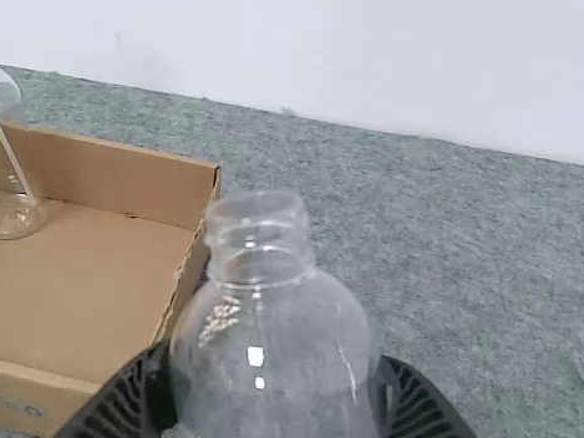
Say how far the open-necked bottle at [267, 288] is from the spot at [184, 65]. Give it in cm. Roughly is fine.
It comes to 39cm.
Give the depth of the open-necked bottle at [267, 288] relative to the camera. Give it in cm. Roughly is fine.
It's about 11cm away.
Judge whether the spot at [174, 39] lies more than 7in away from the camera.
Yes
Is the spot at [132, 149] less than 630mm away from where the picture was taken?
Yes
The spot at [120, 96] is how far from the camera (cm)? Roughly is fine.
I'd estimate 47cm.
